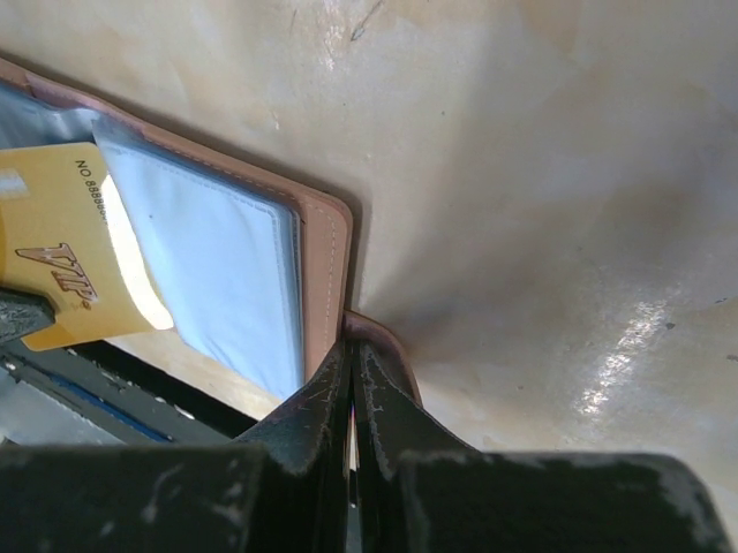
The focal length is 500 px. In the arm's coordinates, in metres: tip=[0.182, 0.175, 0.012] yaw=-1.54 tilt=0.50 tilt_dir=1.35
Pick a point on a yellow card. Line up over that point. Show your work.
Yellow card: at (22, 210)
Spot straight below the gripper: (357, 343)
Offset right in the picture ≈ -0.099 m
Offset up in the picture ≈ 0.032 m
Picture right, in the arm's axes = (cos(yaw), sin(yaw)) = (cos(-1.54), sin(-1.54)) = (0.031, -1.000)
Picture up, in the arm's axes = (-sin(yaw), cos(yaw)) = (1.000, 0.031)
Move = offset right * picture right + offset up * picture up = -0.099 * (0.031, -1.000) + 0.032 * (1.000, 0.031) = (0.029, 0.100) m
Goal = tip + move = (0.182, 0.175) + (0.029, 0.100) = (0.211, 0.275) m
Distance to move = sqrt(0.029^2 + 0.100^2) = 0.104 m
Lined up already (within 0.02 m)? 0.104 >= 0.02, so no
